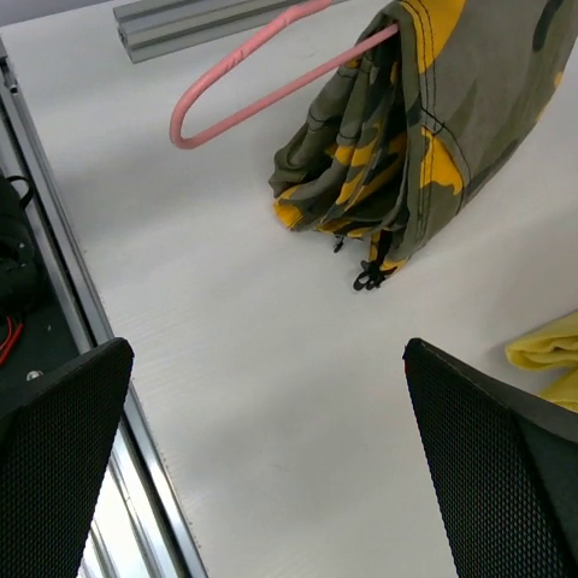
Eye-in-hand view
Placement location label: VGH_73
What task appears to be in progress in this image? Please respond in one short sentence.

The task appears to involve handling a garment and a clothes hanger.

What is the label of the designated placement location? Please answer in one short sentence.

The placement location label is VGH_73.

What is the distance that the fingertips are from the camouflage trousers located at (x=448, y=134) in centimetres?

About 22.8cm.

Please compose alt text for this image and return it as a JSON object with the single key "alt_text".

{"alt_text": "Camouflage-patterned fabric and a pink hanger on a white surface, seen between two dark gripper fingers."}

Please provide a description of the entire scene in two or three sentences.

A patterned fabric item in green, grey, black and yellow lies on a white surface, with part of a pink hanger extending from it. A piece of yellow cloth is visible at the right edge, and metal profiles appear at the top and along the left side. Two dark, textured gripper fingers enter the view from the lower left and lower right.

